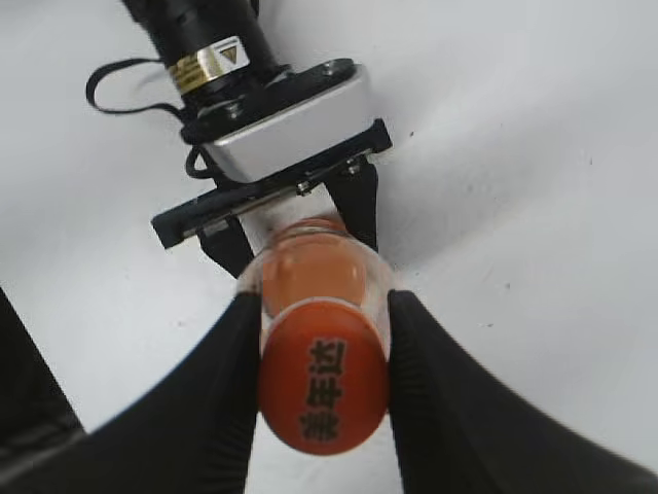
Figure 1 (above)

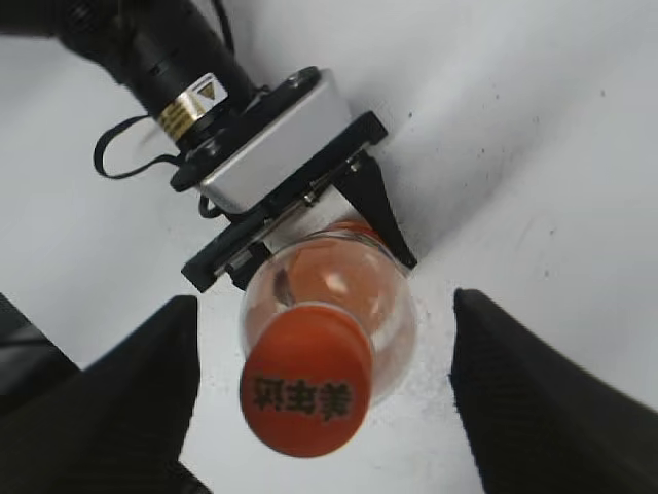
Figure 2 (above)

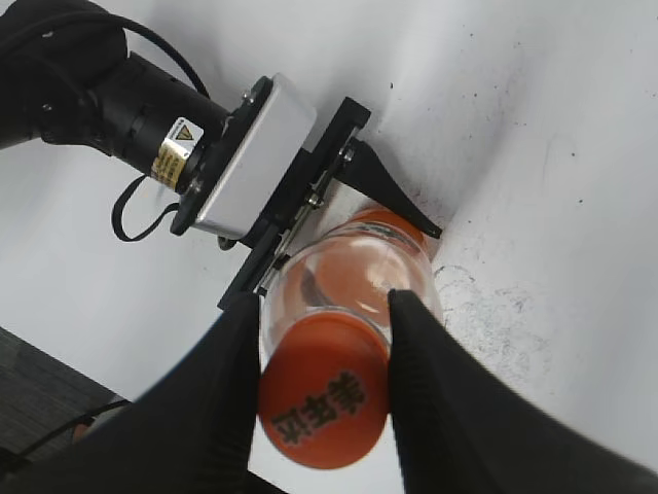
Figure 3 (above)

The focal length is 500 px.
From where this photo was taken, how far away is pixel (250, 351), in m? 0.099
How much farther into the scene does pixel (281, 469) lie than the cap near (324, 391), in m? 0.272
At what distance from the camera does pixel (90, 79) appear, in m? 0.256
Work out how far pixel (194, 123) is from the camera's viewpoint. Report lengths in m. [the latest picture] 0.259
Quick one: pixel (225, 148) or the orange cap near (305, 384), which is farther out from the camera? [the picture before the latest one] pixel (225, 148)
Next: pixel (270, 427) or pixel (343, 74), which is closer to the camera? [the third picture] pixel (270, 427)
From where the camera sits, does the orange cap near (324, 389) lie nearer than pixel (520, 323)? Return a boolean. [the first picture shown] true
